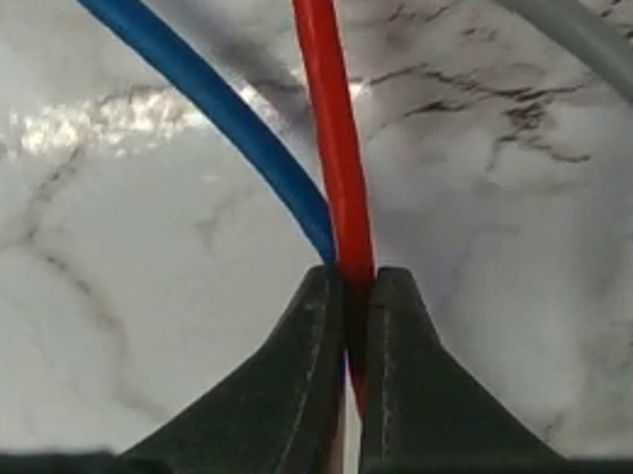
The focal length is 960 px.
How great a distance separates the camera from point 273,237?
0.548 ft

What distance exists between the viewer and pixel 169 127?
0.16m

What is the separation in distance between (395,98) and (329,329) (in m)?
0.05

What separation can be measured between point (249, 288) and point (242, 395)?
0.08m

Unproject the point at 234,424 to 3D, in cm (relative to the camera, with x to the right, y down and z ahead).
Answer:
(-0.7, 1.7, 8.9)

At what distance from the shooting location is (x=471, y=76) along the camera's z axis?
0.14 metres

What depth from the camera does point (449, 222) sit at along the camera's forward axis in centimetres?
15.8

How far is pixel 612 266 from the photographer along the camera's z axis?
155 mm

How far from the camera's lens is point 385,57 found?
146 millimetres

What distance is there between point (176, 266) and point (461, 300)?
5.1 centimetres

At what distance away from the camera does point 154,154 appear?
0.16 m

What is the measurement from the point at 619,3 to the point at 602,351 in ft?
0.20

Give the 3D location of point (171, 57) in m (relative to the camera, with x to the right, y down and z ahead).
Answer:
(-0.022, -0.028, 0.149)

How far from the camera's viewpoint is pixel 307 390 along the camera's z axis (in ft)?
0.32

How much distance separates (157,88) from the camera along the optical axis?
0.519 ft

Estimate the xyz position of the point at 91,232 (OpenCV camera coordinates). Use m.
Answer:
(-0.040, -0.001, 0.175)

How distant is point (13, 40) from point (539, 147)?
8.7 centimetres

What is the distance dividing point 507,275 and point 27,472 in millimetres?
131
